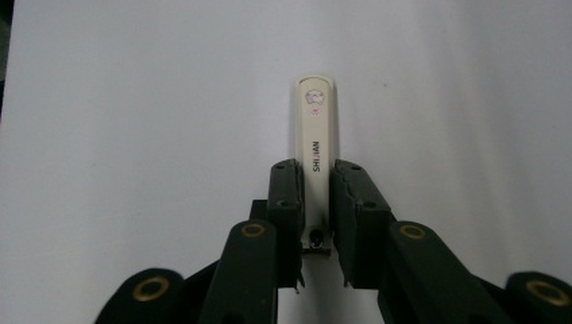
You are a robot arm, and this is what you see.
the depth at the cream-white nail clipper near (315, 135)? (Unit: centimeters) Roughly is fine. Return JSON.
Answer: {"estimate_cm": 9}
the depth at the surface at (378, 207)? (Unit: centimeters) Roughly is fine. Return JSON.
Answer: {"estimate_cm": 7}
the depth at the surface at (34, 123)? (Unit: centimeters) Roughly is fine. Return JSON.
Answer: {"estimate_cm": 13}
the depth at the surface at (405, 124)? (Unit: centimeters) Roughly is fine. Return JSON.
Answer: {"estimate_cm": 12}
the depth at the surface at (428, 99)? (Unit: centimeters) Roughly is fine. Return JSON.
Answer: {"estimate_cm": 12}
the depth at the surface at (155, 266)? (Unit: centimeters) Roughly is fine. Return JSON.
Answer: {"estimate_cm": 11}
